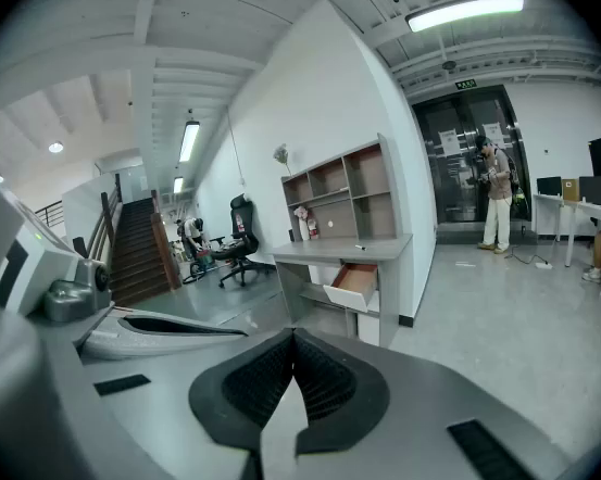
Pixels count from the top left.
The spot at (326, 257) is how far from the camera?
0.849 meters.
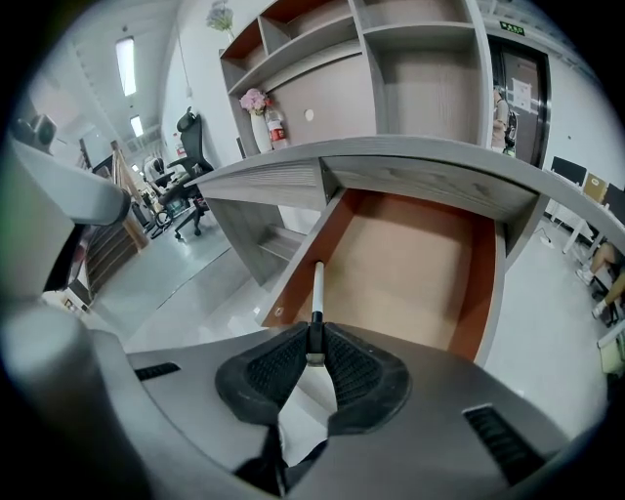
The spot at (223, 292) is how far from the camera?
0.892 meters.
